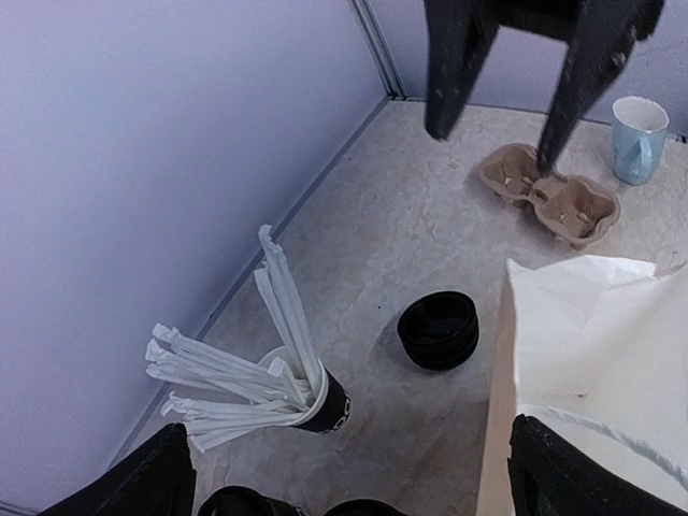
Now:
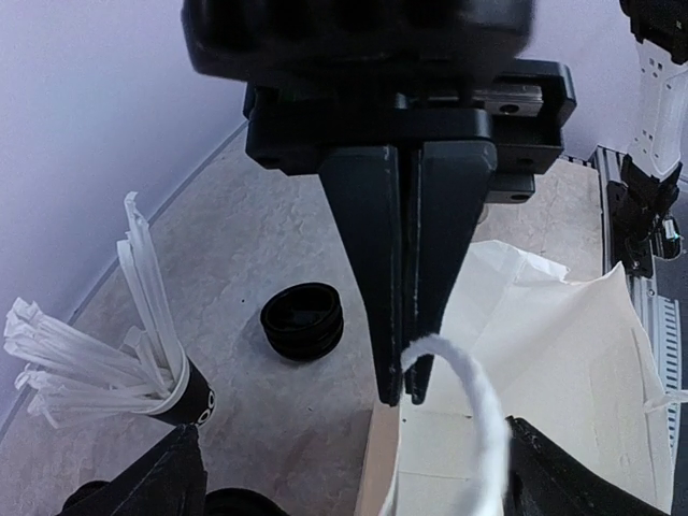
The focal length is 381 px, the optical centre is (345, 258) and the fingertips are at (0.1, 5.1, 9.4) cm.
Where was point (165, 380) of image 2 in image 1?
[303, 392]
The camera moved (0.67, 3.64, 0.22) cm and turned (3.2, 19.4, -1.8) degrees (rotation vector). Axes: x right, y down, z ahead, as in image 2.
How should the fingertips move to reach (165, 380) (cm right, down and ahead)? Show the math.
In image 1: (303, 392)
Lens distortion: too large to triangulate
Depth by eye ≈ 29.9 cm
Right of the camera ≈ -15.9 cm
Down from the camera ≈ 10.7 cm
From the fingertips = (right, down, depth) − fingertips = (-15.9, 10.7, 29.9) − (0.1, 5.1, 9.4) = (-16.0, 5.6, 20.5) cm
Is that point where the fingertips would close? no
